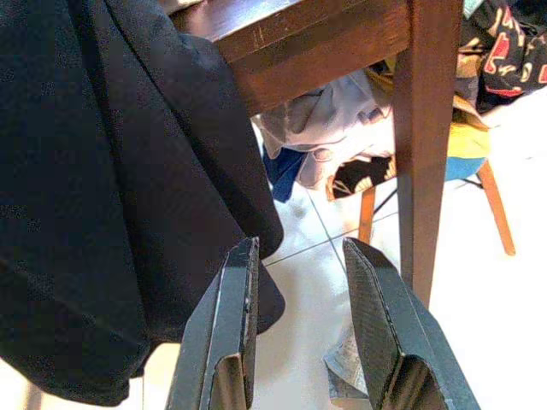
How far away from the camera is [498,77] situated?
0.43m

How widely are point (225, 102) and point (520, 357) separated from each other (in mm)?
748

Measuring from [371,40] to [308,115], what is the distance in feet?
0.60

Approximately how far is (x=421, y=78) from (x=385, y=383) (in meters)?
0.31

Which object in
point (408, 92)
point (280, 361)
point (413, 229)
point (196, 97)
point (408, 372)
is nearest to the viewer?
point (408, 372)

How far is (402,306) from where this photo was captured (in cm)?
7.7

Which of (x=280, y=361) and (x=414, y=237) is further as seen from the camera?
(x=280, y=361)

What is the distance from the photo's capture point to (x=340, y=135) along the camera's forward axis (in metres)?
0.49

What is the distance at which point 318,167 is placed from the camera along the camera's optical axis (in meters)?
0.53

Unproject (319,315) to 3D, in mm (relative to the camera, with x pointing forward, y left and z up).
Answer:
(834, -111, -264)

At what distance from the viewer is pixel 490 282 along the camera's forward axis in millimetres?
770

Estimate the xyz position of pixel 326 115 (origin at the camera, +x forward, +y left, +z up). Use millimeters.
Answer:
(460, -70, 115)

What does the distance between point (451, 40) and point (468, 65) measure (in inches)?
6.63

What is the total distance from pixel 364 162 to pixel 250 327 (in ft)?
1.54

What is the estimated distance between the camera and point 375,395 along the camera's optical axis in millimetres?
79

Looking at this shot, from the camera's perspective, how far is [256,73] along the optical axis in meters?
0.26

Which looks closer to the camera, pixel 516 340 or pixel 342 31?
pixel 342 31

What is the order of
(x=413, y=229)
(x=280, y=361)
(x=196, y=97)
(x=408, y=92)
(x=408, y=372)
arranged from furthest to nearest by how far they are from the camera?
(x=280, y=361)
(x=413, y=229)
(x=408, y=92)
(x=196, y=97)
(x=408, y=372)

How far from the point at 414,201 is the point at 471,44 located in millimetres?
201

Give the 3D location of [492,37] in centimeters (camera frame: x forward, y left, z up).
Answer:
(42.0, -26.2, 19.8)

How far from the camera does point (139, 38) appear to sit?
0.672ft

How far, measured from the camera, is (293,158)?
1.739 ft

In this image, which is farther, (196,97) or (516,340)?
(516,340)
